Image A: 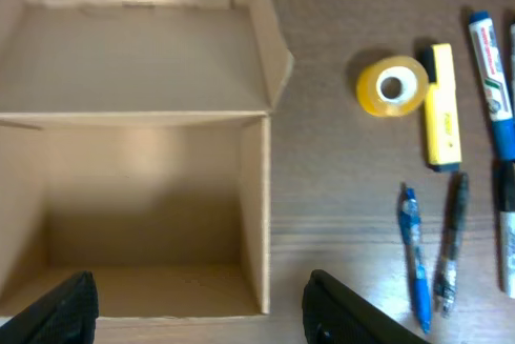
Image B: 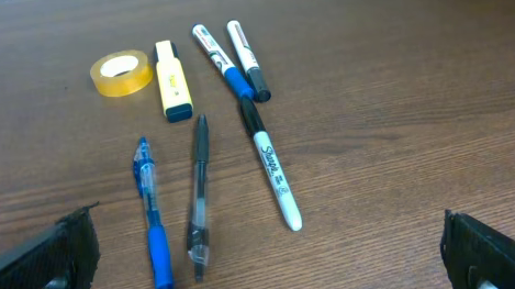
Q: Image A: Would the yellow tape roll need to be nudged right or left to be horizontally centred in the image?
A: Left
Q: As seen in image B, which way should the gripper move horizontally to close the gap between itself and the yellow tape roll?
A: Left
